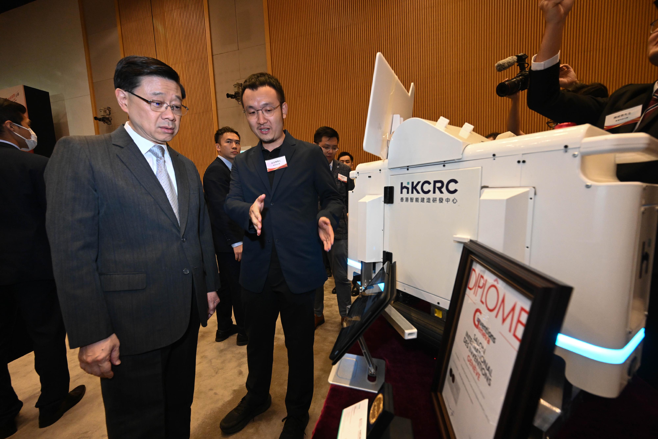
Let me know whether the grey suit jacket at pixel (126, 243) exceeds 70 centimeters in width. No.
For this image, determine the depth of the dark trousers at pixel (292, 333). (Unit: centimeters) About 130.6 centimeters.
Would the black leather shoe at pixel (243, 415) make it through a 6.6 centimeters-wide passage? No.
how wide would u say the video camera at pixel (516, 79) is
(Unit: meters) About 0.162 meters.
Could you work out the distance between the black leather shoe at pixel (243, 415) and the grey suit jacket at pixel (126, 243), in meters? About 0.962 meters.
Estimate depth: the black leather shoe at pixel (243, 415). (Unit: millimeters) About 1432 millimeters.
